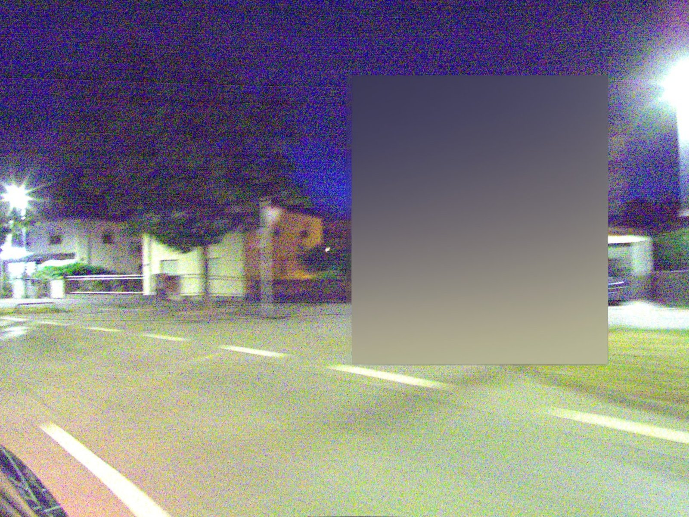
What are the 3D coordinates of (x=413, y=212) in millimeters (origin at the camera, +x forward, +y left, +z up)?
(19732, -3213, 2053)

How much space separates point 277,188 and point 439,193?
788 centimetres

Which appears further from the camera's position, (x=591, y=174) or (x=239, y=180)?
(x=239, y=180)

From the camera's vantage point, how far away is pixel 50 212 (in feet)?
118

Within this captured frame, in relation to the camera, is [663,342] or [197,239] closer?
[663,342]

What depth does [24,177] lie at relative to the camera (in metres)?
19.6

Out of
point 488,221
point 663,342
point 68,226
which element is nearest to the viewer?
point 663,342

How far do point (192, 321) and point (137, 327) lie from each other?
1739 millimetres

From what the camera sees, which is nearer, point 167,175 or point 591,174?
point 591,174

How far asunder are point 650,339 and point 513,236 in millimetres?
8428

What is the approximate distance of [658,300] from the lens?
13.9 meters

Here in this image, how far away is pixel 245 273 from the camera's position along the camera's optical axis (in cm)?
2778

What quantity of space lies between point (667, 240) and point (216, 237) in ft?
50.1

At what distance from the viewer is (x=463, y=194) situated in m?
18.6

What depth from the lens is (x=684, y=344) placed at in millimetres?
5651

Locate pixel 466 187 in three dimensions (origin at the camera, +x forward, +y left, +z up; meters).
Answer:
(18.56, -5.33, 3.01)

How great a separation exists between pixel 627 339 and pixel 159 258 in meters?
29.8

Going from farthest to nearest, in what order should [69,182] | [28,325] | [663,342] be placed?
1. [69,182]
2. [28,325]
3. [663,342]

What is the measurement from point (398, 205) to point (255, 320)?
10.0 metres

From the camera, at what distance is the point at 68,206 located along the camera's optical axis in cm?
3534

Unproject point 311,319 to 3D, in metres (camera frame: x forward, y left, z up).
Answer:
(12.28, 0.94, -1.67)

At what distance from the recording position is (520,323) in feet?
32.0

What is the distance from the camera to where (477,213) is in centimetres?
1832
